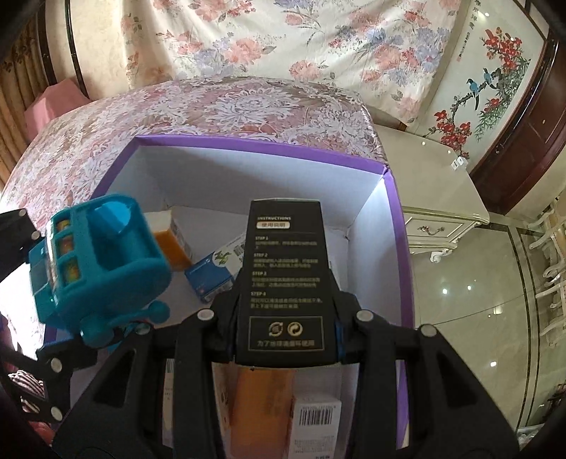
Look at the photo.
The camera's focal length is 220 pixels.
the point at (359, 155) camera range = 34.7 cm
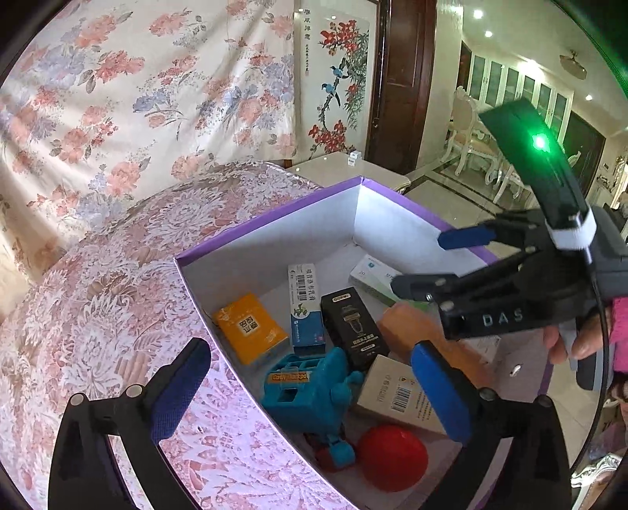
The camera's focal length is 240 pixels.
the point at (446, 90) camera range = 174.5 cm
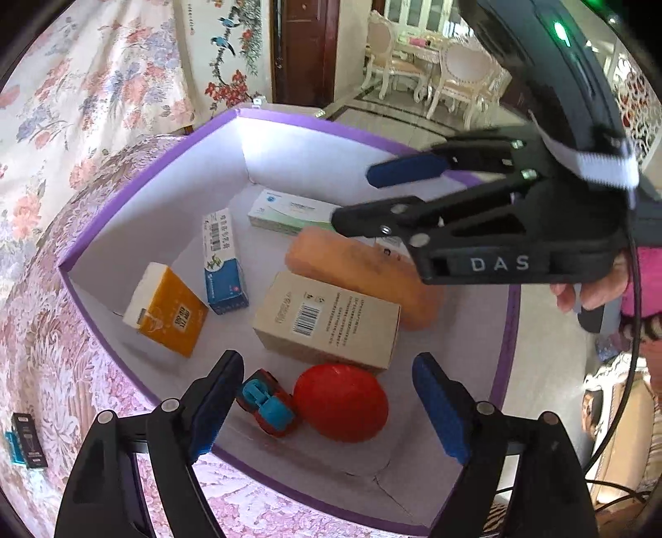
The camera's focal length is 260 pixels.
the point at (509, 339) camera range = 11.2 cm
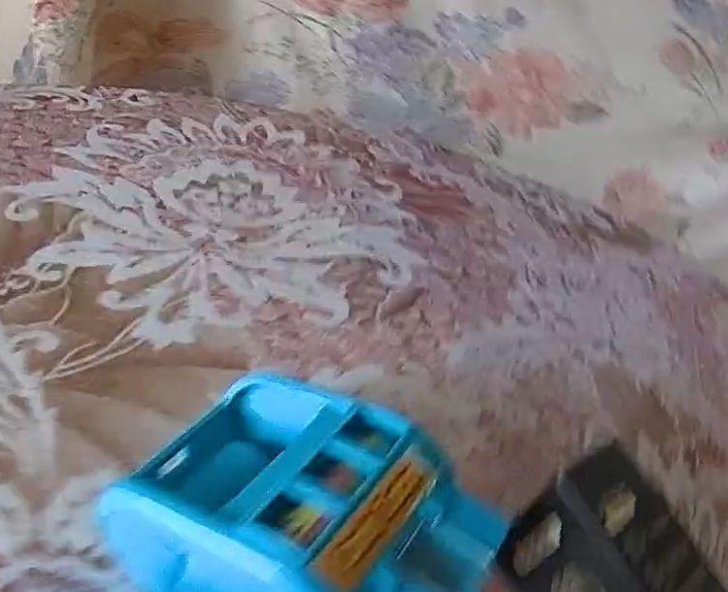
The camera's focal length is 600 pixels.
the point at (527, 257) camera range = 33.0 cm
